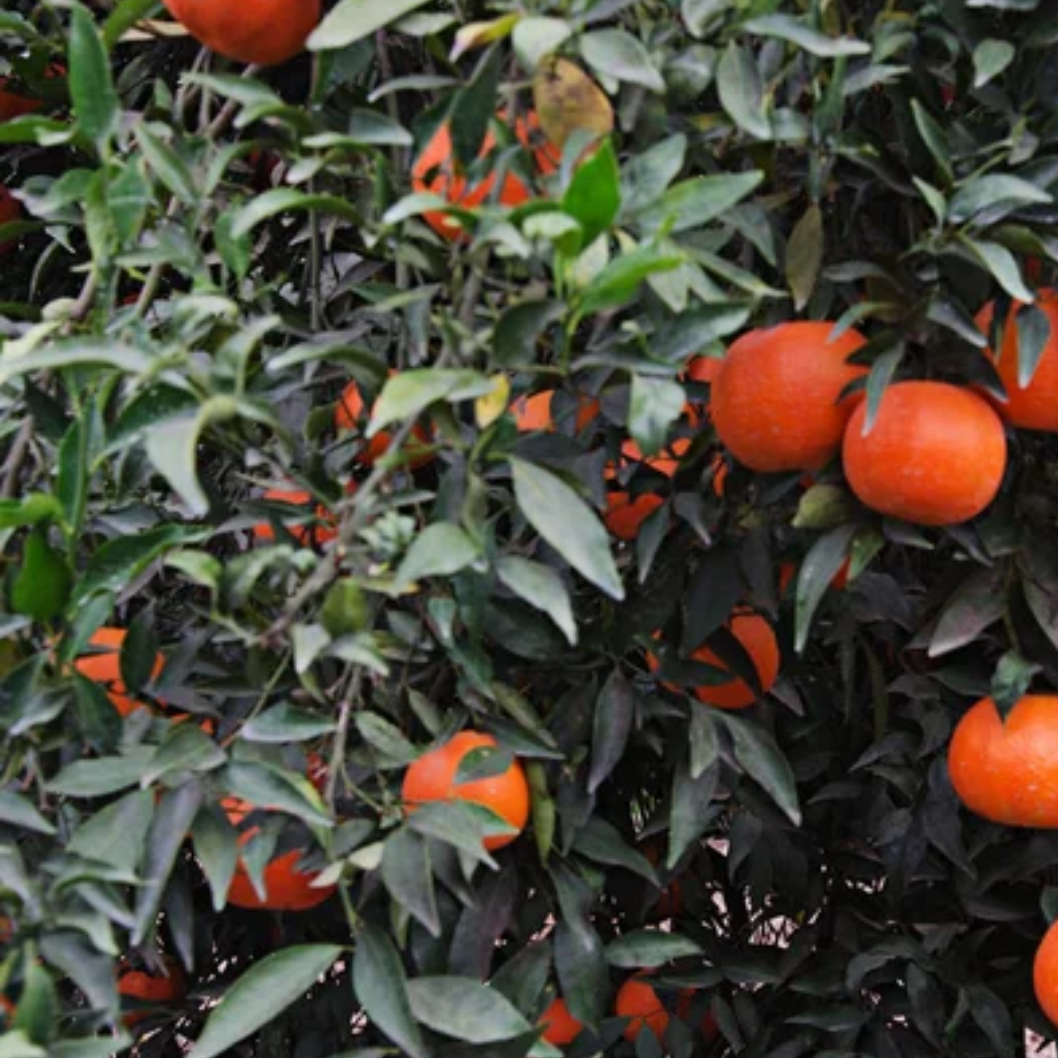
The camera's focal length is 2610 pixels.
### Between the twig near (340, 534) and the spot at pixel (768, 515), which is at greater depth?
spot at pixel (768, 515)

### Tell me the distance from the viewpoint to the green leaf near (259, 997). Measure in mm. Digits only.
929

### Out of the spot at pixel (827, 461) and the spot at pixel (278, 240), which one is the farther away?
spot at pixel (278, 240)

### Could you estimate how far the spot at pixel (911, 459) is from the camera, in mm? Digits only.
965

